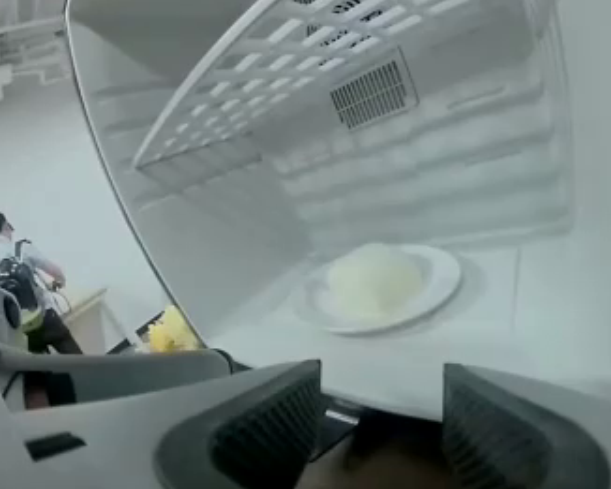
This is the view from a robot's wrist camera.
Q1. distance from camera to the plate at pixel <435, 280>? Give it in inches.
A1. 8.3

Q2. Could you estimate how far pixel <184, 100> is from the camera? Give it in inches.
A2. 7.1

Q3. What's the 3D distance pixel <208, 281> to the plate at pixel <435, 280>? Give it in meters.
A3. 0.253

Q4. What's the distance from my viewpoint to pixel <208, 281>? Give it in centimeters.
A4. 34.0

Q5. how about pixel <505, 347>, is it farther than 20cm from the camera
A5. No.

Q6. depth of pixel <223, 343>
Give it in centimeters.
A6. 31.5

